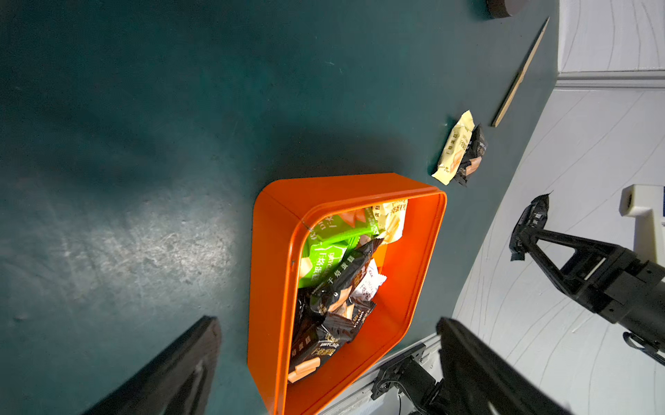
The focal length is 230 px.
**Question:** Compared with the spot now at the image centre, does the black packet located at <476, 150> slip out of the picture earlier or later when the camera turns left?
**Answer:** Earlier.

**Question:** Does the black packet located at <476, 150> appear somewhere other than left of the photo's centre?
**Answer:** Yes.

